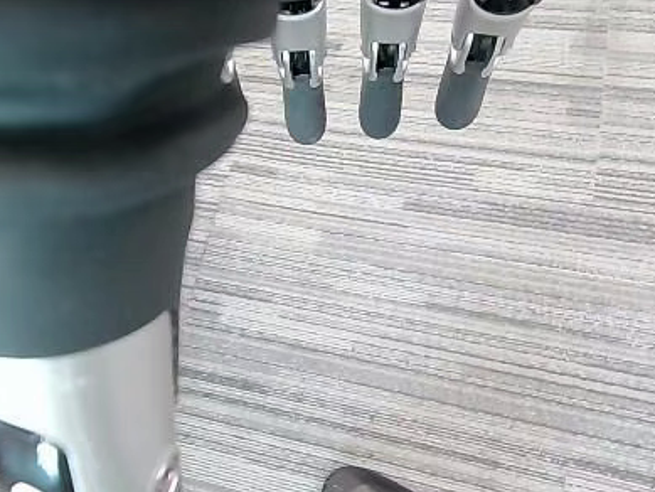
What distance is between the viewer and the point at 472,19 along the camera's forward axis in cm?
14.7

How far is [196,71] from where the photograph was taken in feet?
0.18

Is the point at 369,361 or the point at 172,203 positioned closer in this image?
the point at 172,203

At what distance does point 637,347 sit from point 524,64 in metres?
0.33

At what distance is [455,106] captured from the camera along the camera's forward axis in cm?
18.3

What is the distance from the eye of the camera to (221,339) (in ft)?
1.87

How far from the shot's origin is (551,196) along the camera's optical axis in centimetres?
59.1

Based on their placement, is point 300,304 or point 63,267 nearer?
point 63,267

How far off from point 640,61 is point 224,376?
1.879 feet

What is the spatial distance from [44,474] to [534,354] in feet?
1.75

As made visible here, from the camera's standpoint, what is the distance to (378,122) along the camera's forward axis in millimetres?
200

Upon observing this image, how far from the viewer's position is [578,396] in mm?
522

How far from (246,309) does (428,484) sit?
25.4cm

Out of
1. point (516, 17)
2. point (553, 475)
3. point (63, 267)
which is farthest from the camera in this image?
point (553, 475)

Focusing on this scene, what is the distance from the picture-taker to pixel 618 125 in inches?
24.06

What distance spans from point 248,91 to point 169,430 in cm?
64.5

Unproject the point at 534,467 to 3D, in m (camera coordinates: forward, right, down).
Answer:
(0.505, 0.192, 0.208)

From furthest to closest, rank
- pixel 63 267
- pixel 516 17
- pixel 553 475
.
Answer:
pixel 553 475 → pixel 516 17 → pixel 63 267

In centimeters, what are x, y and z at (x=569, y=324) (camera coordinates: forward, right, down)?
(54.4, 23.7, 7.8)

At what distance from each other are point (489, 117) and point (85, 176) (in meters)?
0.63

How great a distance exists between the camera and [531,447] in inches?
20.09

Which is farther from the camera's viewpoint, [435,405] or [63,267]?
[435,405]

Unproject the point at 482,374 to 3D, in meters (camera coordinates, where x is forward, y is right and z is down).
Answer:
(0.535, 0.152, 0.128)
